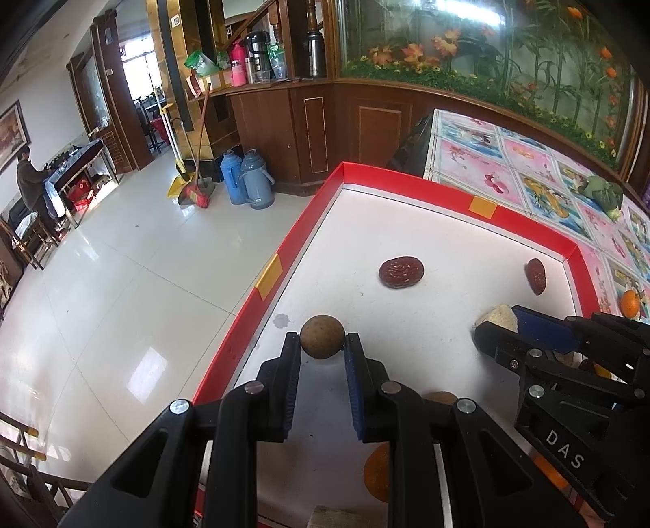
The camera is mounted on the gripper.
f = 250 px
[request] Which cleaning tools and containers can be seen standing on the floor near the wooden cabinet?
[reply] A broom, a yellow dustpan and two blue jugs
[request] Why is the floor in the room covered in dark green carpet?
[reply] The floor isn't carpeted in dark green; it is covered in shiny, pale tiles.
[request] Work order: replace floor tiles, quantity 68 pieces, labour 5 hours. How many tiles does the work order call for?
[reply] 68 pieces
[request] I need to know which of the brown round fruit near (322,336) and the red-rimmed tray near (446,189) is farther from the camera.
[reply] The red-rimmed tray is deeper.
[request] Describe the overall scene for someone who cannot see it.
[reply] Black robotic grippers reach over a white surface with a red border, where a few brown items are scattered. Beyond it is a room with a shiny pale floor, dark wood panelling and a curved display of plants and orange flowers. A person sits near a table at the far left.
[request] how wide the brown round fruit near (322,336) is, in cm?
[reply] It measures about 2.1 cm.
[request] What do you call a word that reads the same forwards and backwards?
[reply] A palindrome
